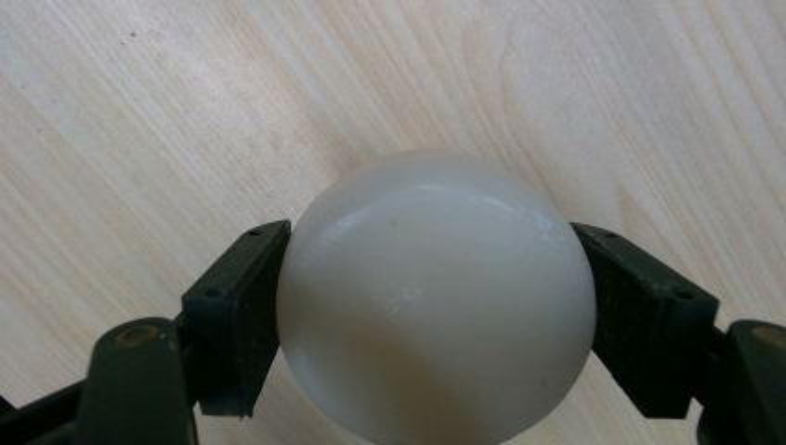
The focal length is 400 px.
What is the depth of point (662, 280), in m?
0.070
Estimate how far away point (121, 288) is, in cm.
16.2
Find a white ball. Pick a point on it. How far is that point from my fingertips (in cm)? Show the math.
Where the fingertips would meet: pixel (424, 245), depth ≈ 11.2 cm
White ball: pixel (438, 292), depth ≈ 7.4 cm
Forward = object depth - fingertip depth = 7.4 - 11.2 = -3.8 cm
Right of the fingertips ≈ 0.0 cm
Down from the fingertips ≈ 0.6 cm
Distance = √(forward² + right² + down²) = √((-3.8)² + 0.0² + 0.6²) = 3.8 cm
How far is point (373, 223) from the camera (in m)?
0.072
